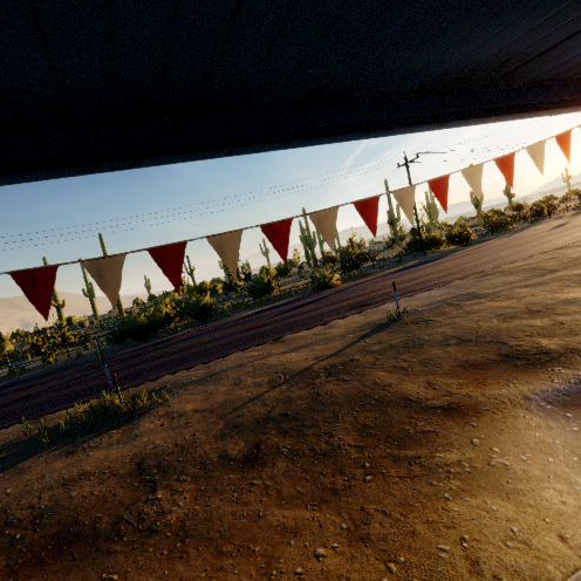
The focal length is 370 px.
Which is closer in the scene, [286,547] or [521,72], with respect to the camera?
[286,547]

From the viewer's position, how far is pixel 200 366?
446 inches

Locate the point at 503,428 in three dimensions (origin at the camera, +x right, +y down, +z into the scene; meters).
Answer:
(2.82, 1.86, 5.17)

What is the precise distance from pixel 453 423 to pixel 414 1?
16.4ft

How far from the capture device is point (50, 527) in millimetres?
4700

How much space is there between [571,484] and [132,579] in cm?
464

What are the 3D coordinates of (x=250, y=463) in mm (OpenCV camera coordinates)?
(-616, 2579, 5428)

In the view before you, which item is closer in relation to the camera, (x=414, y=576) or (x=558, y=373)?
(x=414, y=576)

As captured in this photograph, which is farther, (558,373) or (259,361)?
(259,361)

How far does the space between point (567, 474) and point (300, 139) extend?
14.7 ft

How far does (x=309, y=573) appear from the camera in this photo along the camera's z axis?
339cm

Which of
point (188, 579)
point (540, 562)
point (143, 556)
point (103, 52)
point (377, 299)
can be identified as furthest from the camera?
point (377, 299)

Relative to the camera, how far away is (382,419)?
592 centimetres

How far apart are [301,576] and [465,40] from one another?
15.8 feet

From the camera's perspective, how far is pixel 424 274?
19516mm

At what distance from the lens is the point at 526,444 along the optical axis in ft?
15.6

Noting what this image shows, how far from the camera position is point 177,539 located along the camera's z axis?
411cm

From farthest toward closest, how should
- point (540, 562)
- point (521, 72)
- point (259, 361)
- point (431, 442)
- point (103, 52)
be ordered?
point (259, 361) → point (431, 442) → point (521, 72) → point (540, 562) → point (103, 52)

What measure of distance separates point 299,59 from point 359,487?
444cm

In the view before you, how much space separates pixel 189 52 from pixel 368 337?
898cm

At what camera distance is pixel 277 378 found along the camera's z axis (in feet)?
28.5

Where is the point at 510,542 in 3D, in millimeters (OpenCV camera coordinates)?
(1951, 2271, 3417)

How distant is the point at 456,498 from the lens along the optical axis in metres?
4.07
